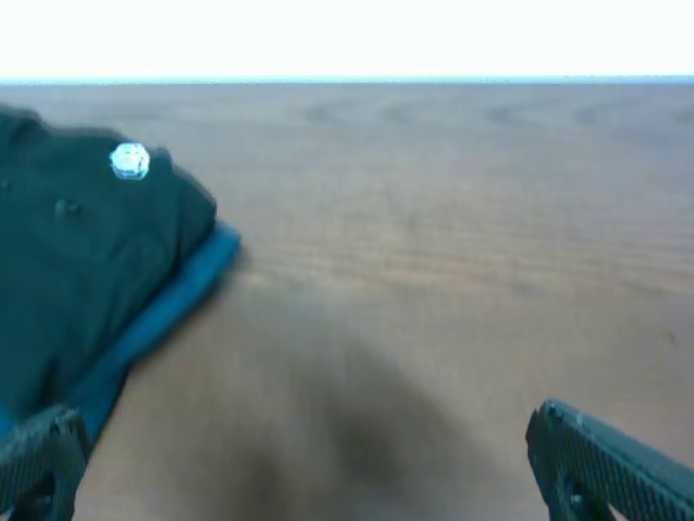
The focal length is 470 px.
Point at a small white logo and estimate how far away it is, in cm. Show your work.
Pixel: (127, 157)
Endpoints: (112, 162), (149, 162)
Size in pixels = 149 - 112 = 37 px
Real size ≈ 2.1 cm
Depth = focal length × real size / size in pixels = 470 × 2.1 / 37 = 26.7 cm
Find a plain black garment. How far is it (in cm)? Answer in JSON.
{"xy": [15, 248], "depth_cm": 22.9}
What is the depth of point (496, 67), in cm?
55.6
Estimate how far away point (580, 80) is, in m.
0.55
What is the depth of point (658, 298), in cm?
32.3
